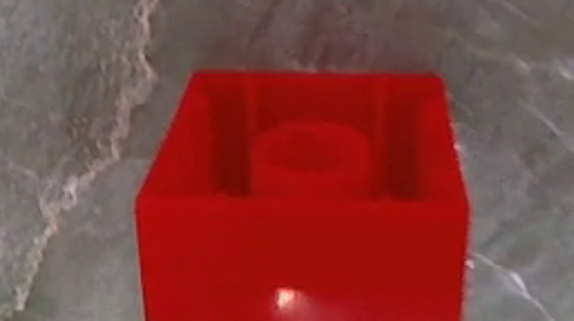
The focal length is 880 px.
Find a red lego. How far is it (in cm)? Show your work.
Position in the image: (302, 288)
Edge pixels: (142, 286), (463, 293)
Size in the image = sqrt((463 - 142)**2 + (293 - 286)**2) = 321 px
Physical size ~ 3.1 cm
Distance = focal length * physical size / size in the image = 880 * 3.1 / 321 = 8.5 cm
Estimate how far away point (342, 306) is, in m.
0.09
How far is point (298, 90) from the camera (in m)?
0.11
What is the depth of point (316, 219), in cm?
8.2
